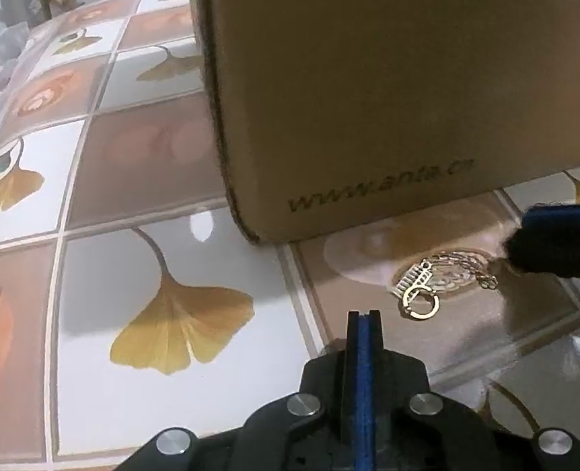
How much distance separates the camera from the point at (501, 184), in inches? Answer in a sentence. -> The point at (501, 184) sits about 6.7 in away.
Let me know the depth of the point at (347, 407). In inches, please. Tell me briefly. -> Estimated at 3.3 in.
From the camera, how far is the point at (255, 444), in inches? Answer in a sentence. -> It's about 2.8 in away.
What's the distance from my viewpoint to the point at (217, 34), in inches? Tell me briefly. -> Depth: 3.6 in.
Can you tell how far the point at (249, 284) is from the camera, in inches? Answer in a sentence. -> Its depth is about 5.9 in.
In this picture, how far from the camera is the point at (343, 429), in inches? Answer in a sentence. -> That's 3.1 in.
How far off is the point at (393, 447) from whoever took this picture, in inches? Answer in a sentence. -> It's roughly 2.9 in from the lens.
Quick check: how far is the point at (343, 429) from the point at (217, 34), in inches? Tell me briefly. -> Close to 3.7 in.
